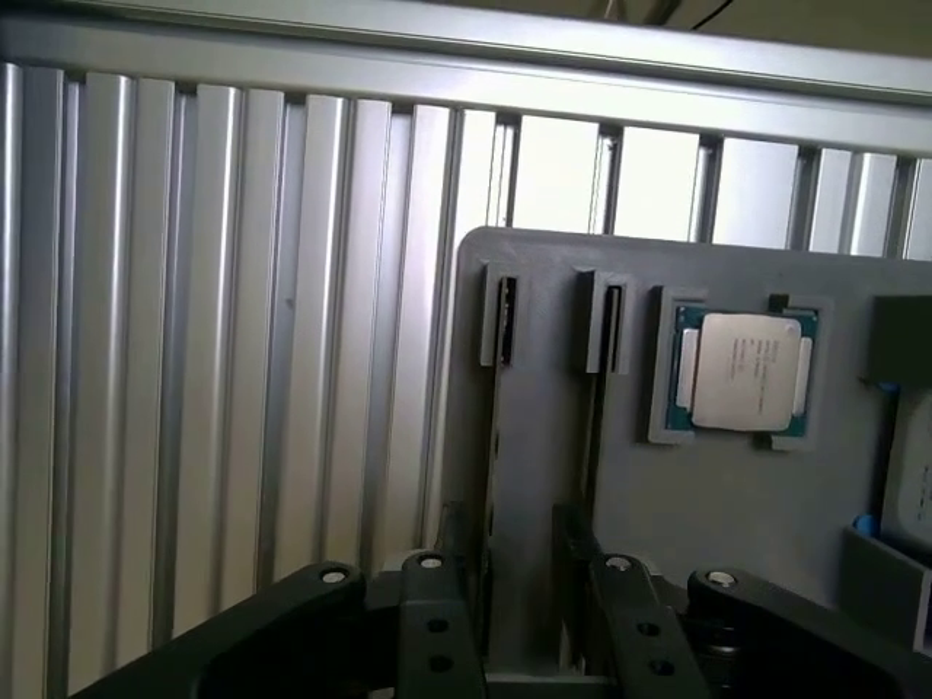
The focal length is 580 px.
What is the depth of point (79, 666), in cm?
22.7
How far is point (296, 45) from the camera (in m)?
0.216
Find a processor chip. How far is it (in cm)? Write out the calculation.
Position in the image: (746, 392)
Endpoints: (742, 430), (749, 314)
Apparent span = √((749 - 742)² + (430 - 314)²) = 116 px
Actual span ≈ 4.2 cm
Distance = focal length × actual span / apparent span = 580 × 4.2 / 116 = 21.0 cm
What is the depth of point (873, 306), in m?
0.220
